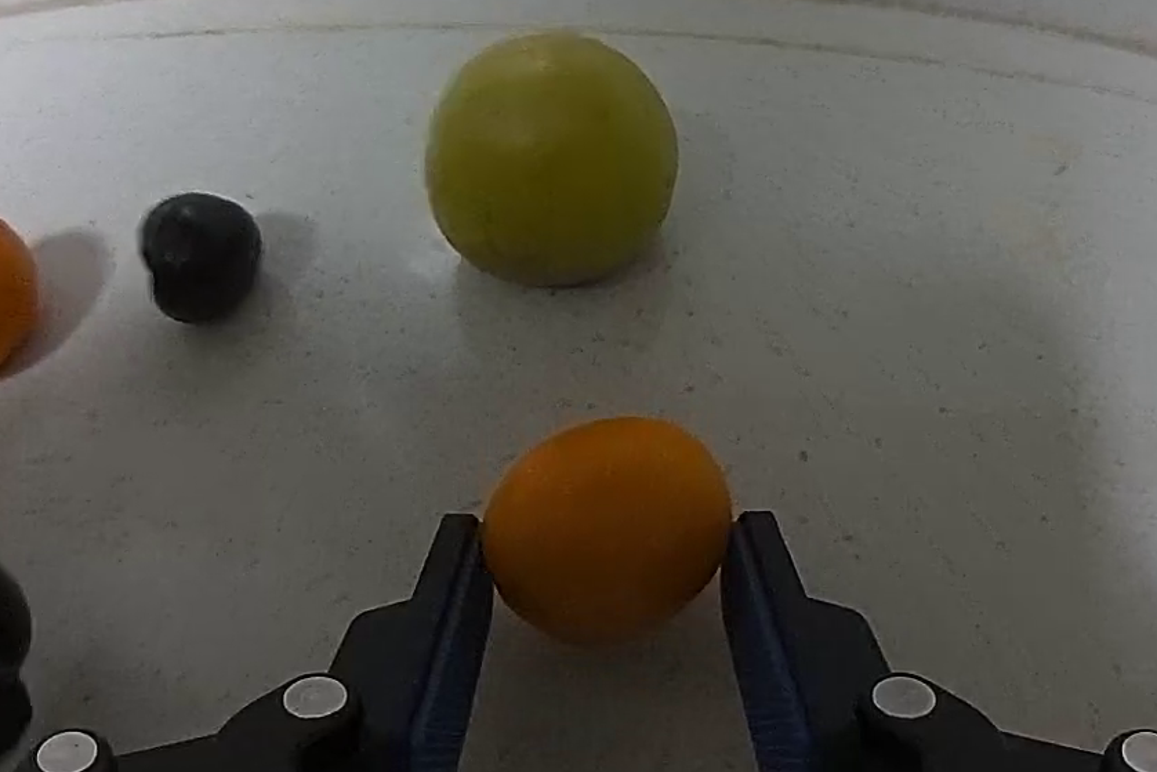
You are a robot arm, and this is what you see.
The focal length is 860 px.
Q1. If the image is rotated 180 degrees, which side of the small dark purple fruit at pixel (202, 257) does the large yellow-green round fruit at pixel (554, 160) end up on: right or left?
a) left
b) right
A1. a

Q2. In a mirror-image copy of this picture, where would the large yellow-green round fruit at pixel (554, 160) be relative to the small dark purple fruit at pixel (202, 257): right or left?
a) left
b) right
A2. a

